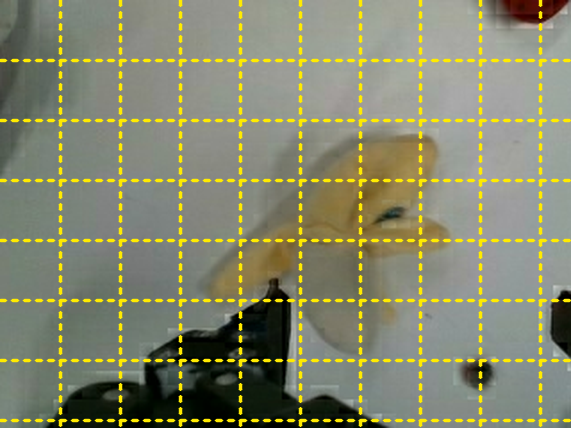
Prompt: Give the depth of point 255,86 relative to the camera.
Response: I'd estimate 11.3 inches.

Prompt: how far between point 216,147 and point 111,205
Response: 2.5 inches or so.

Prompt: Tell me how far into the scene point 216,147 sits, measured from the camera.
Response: 11.3 inches from the camera.

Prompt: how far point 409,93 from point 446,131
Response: Around 1.0 inches, point to point.

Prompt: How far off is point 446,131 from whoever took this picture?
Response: 10.5 inches.

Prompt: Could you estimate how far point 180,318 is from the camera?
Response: 11.0 inches, roughly.

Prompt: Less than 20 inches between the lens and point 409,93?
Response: Yep.

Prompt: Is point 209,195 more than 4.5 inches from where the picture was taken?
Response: Yep.

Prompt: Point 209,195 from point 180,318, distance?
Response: About 2.5 inches.

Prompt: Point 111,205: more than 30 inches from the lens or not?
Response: Nope.

